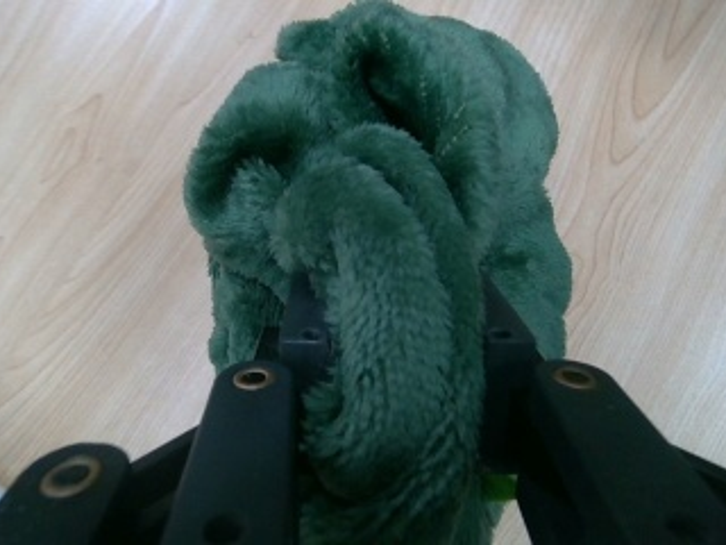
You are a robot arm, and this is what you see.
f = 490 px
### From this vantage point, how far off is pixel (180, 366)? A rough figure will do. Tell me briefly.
Looking through the camera, pixel (180, 366) is about 24 centimetres away.

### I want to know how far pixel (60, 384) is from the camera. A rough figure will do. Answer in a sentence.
The distance between the camera and pixel (60, 384) comes out to 24 centimetres.

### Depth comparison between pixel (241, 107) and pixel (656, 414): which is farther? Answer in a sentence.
As for pixel (241, 107) and pixel (656, 414), the farther away is pixel (656, 414).

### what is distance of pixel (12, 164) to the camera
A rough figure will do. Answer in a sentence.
Seen from the camera, pixel (12, 164) lies at a depth of 27 centimetres.

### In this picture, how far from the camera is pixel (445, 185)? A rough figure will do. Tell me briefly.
The z-distance from the camera to pixel (445, 185) is 9 centimetres.

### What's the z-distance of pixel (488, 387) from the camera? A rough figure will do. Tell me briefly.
The camera sees pixel (488, 387) at a depth of 8 centimetres.

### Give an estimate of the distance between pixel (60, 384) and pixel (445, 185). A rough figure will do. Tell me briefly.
distance from pixel (60, 384) to pixel (445, 185) is roughly 24 centimetres

